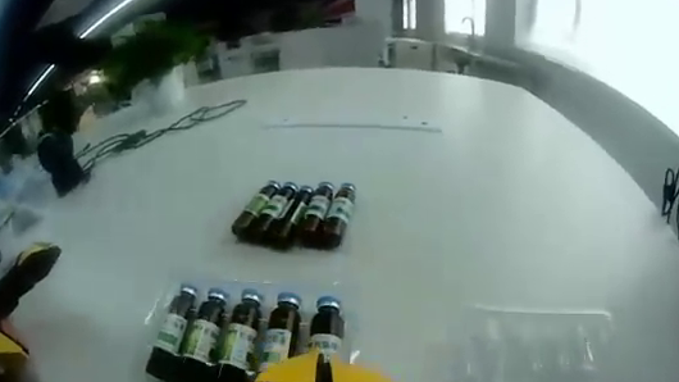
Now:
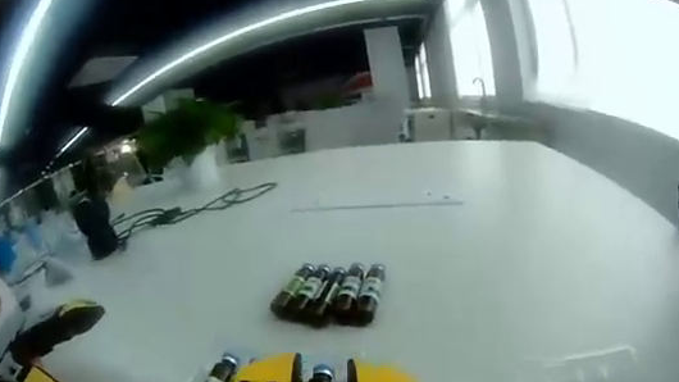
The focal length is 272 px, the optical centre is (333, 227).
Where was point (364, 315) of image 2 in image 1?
[331, 238]
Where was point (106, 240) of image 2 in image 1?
[70, 174]
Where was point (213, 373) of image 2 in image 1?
[172, 309]
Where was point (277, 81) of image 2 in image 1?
[254, 3]
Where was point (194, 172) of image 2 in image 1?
[161, 94]
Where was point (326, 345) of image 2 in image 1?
[290, 270]
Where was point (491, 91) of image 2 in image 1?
[480, 32]
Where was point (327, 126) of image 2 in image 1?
[303, 46]
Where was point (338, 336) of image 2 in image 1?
[304, 260]
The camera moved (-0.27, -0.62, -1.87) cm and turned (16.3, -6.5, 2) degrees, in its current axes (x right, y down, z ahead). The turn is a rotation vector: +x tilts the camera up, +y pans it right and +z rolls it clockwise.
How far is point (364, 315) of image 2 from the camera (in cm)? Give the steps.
In image 1: (331, 238)
Lens distortion: small
Corrected for the turn = (331, 238) rotated by (-16.3, 6.5, -2) degrees = (365, 319)
Disparity in y = 319 − 315 = 4 px, too small to triangulate
Depth ≈ 21.3 cm
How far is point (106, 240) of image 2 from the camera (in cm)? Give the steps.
In image 1: (70, 174)
Lens distortion: too large to triangulate
Depth ≈ 44.4 cm
